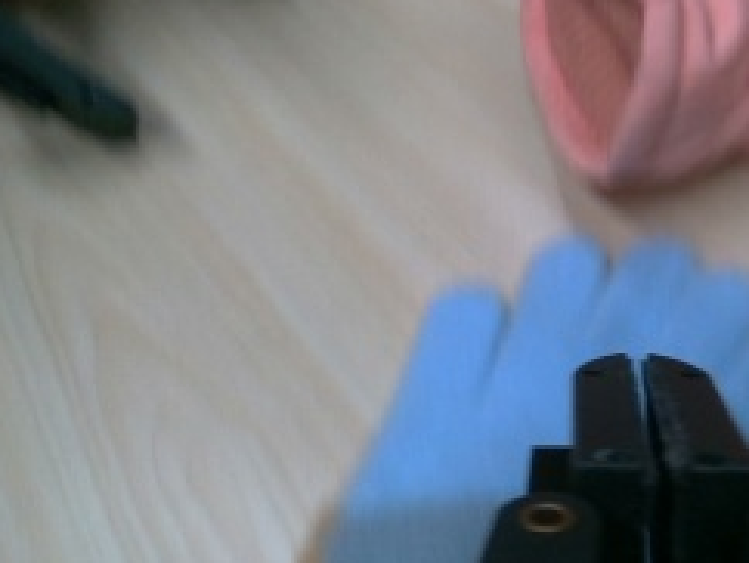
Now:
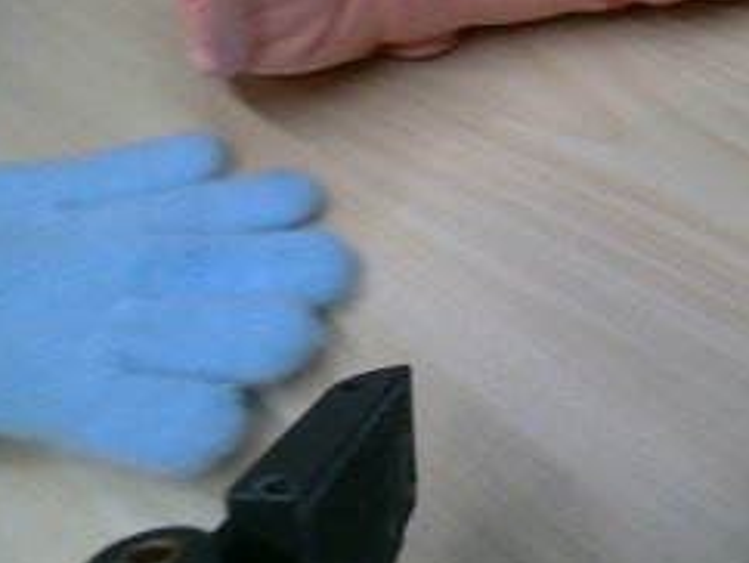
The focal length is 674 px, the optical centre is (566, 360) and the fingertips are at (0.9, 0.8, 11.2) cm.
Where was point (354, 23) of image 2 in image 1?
[733, 138]
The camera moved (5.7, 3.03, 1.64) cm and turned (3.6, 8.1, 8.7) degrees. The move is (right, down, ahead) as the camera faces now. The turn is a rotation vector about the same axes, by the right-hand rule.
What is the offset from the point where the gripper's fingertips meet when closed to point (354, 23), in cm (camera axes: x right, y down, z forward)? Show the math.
In image 1: (733, 138)
Lens distortion: small
With the camera's turn undone = (733, 138) rotated by (-3.6, -8.1, -8.7) degrees = (602, 173)
Parallax in x = 602 - 354 = 248 px
Pixels from centre = 602 - 566 = 36 px
Depth = (focal length · move right - pixels from centre · move ahead) / parallax = (674 · 5.7 - 36 · 1.64) / 248 = (3841.8 - 59.04) / 248 = 3782.76 / 248 = 15.3 cm
Right of the camera = (x - centre x) · depth / focal length = (354 - 566) · 15.3 / 674 = -4.8 cm
Down from the camera = (y - centre y) · depth / focal length = (23 - 360) · 15.3 / 674 = -7.7 cm
From the fingertips = (right, down, depth) - fingertips = (-4.8, -7.7, 15.3) - (0.9, 0.8, 11.2) = (-5.7, -8.5, 4.1) cm
If I closed now, would that point be between the fingertips? no
